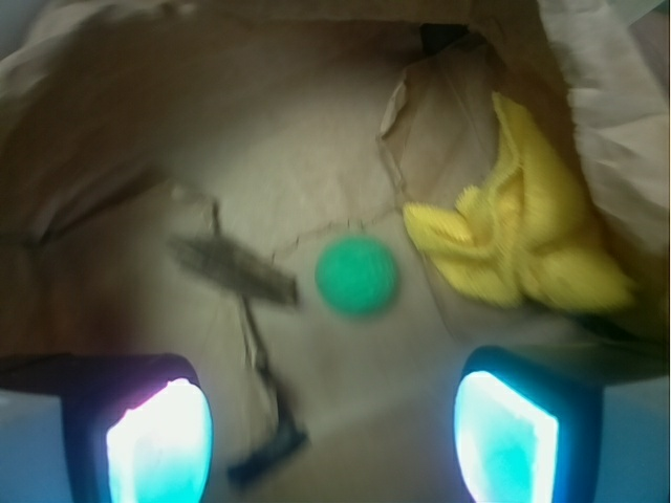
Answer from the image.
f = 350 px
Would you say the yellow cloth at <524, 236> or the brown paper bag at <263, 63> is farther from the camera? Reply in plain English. Checking the yellow cloth at <524, 236> against the brown paper bag at <263, 63>, the farther from the camera turns out to be the brown paper bag.
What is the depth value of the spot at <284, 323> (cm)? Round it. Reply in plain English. In camera coordinates, the spot at <284, 323> has a depth of 19 cm.
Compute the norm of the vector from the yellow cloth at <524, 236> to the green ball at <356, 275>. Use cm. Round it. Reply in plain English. Between the yellow cloth at <524, 236> and the green ball at <356, 275>, the distance is 8 cm.
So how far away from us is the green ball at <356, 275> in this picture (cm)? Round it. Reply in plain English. In camera coordinates, the green ball at <356, 275> has a depth of 18 cm.
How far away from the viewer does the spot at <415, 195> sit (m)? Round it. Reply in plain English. In camera coordinates, the spot at <415, 195> has a depth of 0.18 m.
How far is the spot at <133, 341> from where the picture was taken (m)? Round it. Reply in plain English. The camera is separated from the spot at <133, 341> by 0.19 m.
